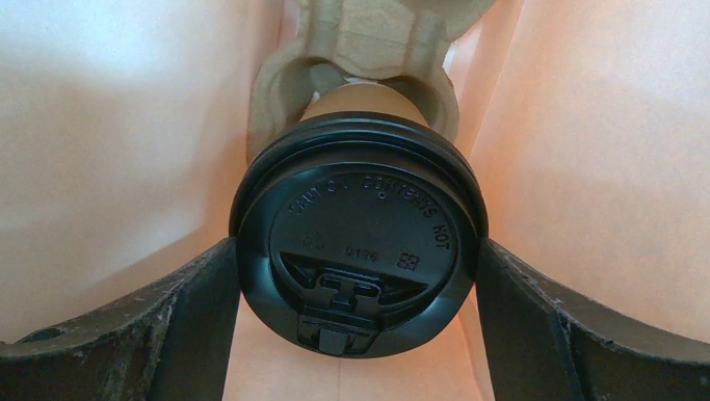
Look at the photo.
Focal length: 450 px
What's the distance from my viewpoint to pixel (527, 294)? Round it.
Maybe 10 cm.
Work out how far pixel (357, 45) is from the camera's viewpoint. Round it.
21 cm from the camera.
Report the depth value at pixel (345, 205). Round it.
Depth: 13 cm.
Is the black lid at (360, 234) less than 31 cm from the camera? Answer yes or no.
yes
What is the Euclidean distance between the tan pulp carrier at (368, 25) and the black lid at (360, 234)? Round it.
Roughly 11 cm in a straight line.
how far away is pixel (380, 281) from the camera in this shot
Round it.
Approximately 14 cm.
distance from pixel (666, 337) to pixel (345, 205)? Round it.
approx 8 cm
